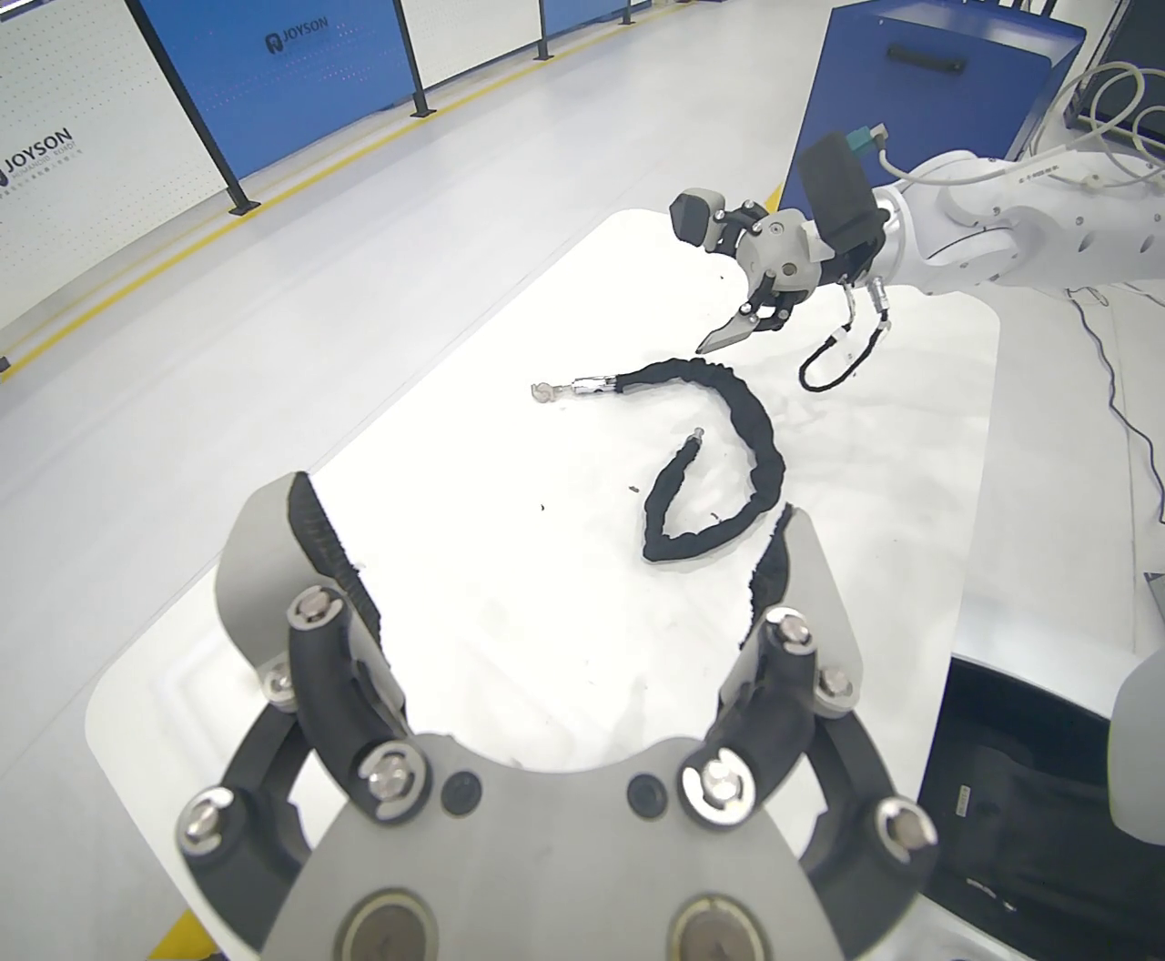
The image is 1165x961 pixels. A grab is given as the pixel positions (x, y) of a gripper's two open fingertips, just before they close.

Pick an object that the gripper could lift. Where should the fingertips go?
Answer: [[659, 459], [712, 455]]

